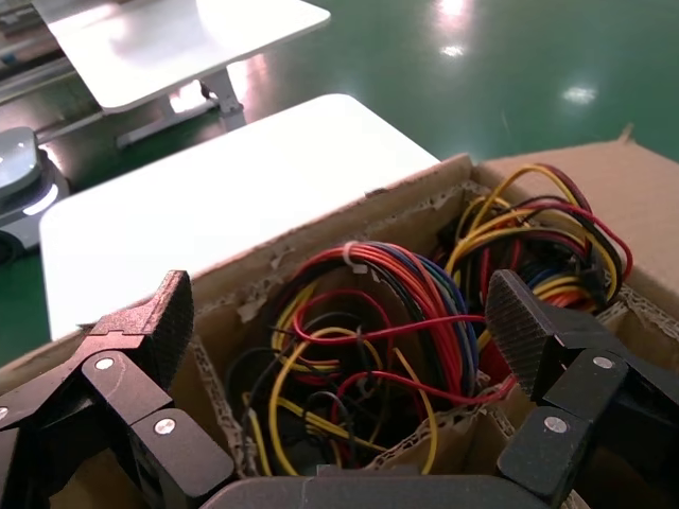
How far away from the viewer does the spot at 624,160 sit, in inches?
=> Approx. 11.4in
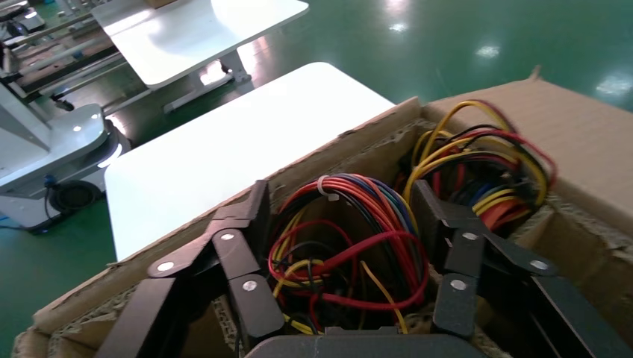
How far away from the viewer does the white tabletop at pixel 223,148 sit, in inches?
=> Approx. 27.1in
